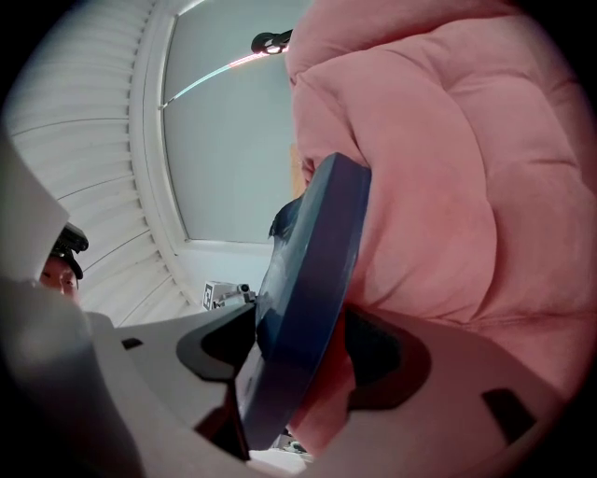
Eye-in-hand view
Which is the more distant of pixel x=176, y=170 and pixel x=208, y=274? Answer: Of pixel x=176, y=170 and pixel x=208, y=274, the camera is farther from pixel x=208, y=274.
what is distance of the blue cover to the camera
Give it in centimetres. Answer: The camera is separated from the blue cover by 9.3 centimeters.
